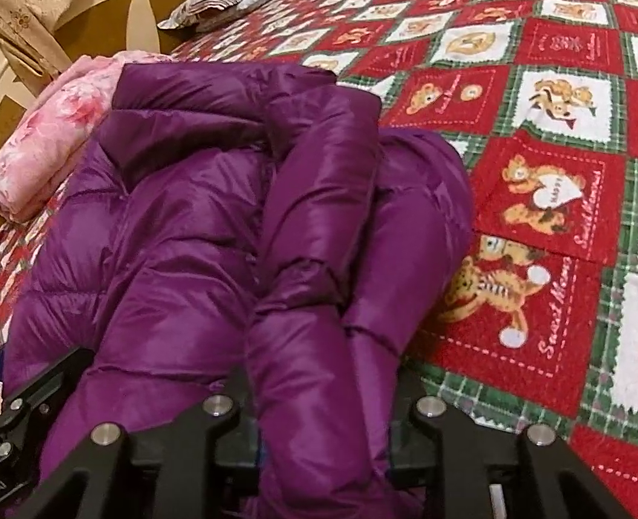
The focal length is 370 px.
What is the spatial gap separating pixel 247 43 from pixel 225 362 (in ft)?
2.418

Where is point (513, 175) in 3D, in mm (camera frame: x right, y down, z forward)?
(107, -45, 179)

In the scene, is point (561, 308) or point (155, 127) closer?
point (561, 308)

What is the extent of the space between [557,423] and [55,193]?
86.3cm

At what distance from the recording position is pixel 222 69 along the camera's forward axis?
15.8cm

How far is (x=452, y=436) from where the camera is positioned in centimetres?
6.5

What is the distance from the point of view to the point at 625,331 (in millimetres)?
107

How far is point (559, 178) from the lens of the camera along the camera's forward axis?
0.164 metres

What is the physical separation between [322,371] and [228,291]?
0.190 feet

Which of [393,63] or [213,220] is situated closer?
[213,220]

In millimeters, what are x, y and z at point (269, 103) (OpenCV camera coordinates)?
(-20, -64, 142)

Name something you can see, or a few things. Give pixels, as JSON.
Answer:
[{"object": "bed", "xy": [631, 145]}]

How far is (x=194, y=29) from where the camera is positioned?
1.191 meters

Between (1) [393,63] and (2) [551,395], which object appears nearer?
(2) [551,395]

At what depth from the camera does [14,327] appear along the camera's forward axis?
146 mm

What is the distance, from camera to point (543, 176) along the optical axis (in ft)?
0.556

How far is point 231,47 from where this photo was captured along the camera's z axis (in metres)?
0.705

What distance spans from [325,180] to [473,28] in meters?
0.321
